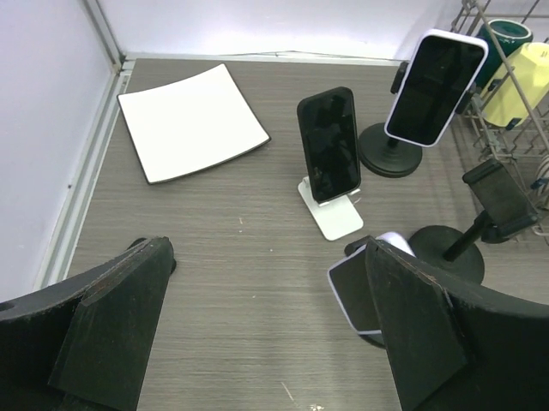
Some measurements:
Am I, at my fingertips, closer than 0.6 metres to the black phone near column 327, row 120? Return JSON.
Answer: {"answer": true}
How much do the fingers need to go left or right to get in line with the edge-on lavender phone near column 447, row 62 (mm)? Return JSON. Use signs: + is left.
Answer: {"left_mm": -203}
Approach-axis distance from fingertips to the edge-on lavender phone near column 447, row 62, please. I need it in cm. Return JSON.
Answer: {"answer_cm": 28.9}
